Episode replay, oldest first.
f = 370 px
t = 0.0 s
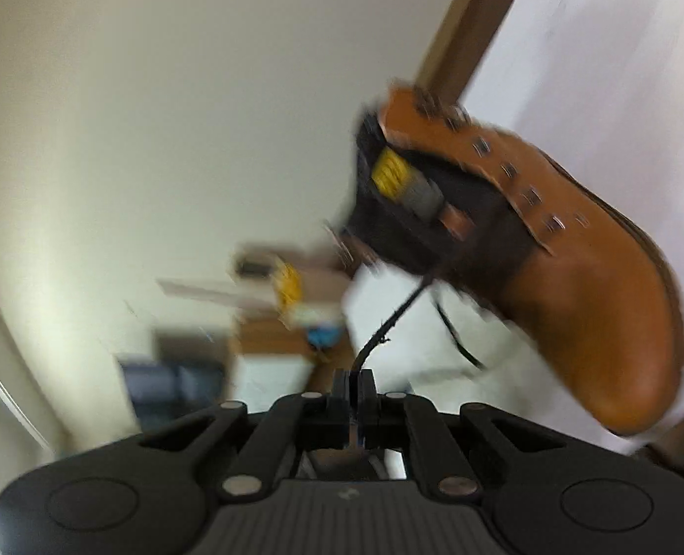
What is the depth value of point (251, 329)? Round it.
2.3 m.
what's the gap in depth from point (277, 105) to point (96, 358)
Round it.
0.8 m.
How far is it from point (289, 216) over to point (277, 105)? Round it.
0.6 m.
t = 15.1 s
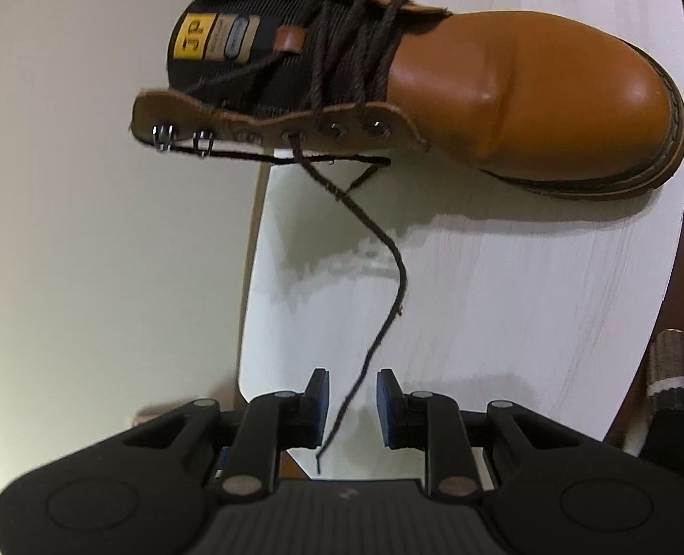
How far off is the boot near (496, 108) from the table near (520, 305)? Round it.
0.1 m.
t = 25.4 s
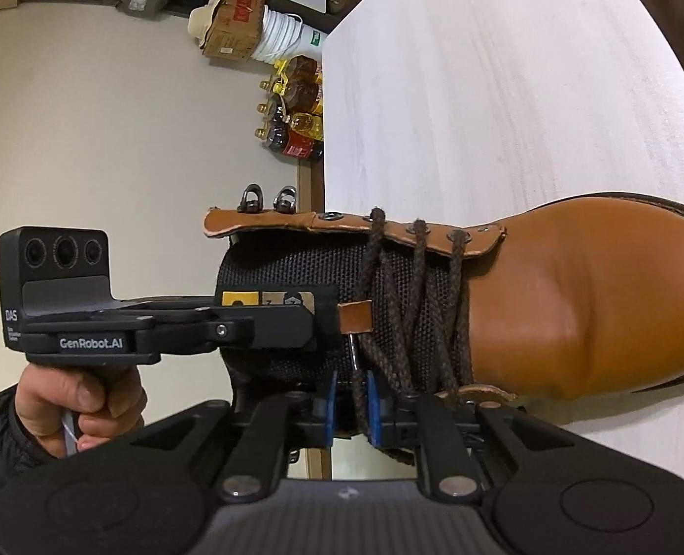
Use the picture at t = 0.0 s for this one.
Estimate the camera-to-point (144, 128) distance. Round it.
1.3 m.
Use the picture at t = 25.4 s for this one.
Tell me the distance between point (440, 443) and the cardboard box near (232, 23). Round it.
1.9 m.
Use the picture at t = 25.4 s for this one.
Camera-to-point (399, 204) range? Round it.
0.3 m.
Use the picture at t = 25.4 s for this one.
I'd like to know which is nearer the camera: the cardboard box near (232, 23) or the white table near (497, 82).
The white table.
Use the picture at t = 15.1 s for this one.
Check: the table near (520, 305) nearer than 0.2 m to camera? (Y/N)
Y.
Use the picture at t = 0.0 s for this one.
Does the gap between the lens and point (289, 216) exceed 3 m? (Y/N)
N.
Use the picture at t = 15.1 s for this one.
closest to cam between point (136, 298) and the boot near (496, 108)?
The boot near (496, 108).
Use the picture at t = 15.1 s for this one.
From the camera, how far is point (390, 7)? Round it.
0.1 m.
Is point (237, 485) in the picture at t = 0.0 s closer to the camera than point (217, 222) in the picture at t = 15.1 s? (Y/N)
Y.
